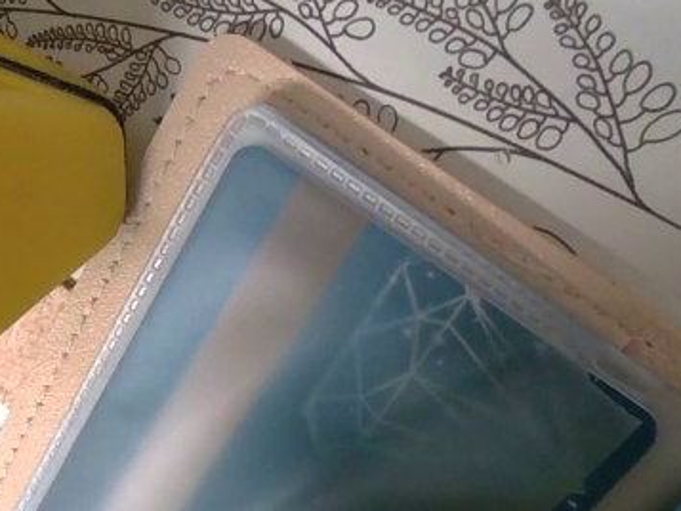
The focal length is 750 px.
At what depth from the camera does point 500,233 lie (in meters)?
0.084

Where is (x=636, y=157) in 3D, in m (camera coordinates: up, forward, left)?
(0.010, 0.080, -0.031)

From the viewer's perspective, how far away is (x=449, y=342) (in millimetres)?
83

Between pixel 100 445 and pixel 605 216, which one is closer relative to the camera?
pixel 605 216

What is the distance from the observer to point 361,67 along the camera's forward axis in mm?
87

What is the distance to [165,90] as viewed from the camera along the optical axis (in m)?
0.095

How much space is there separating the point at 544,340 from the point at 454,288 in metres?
0.011

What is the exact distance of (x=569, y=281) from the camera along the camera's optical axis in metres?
0.083

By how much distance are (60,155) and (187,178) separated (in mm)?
18

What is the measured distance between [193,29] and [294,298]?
35 mm

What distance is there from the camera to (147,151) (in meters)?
0.096

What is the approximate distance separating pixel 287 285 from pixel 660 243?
0.041m

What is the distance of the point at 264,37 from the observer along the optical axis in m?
0.090

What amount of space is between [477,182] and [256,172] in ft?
0.084

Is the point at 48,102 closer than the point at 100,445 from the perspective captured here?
Yes

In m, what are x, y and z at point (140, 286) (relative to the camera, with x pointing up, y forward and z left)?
(-0.004, 0.097, 0.026)

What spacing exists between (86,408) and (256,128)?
0.046 meters

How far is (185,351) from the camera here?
0.312 feet

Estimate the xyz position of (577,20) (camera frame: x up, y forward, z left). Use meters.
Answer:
(0.024, 0.080, -0.024)

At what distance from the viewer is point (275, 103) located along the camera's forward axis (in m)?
0.090
